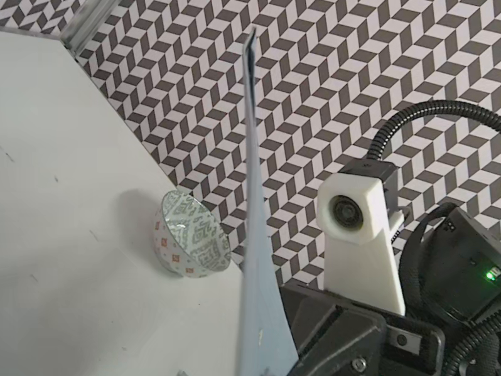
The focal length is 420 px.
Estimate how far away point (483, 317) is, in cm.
26.9
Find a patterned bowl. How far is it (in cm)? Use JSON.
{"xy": [192, 246], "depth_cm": 54.6}
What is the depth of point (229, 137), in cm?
72.3
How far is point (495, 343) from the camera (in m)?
0.293
